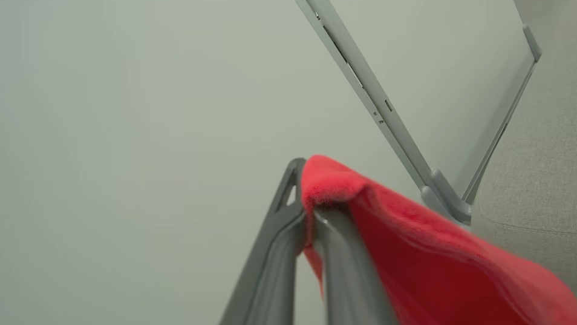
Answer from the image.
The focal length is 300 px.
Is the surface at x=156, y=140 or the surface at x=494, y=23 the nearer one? The surface at x=156, y=140
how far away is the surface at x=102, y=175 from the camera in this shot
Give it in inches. About 17.1in
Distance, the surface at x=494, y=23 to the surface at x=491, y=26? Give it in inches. About 1.2in
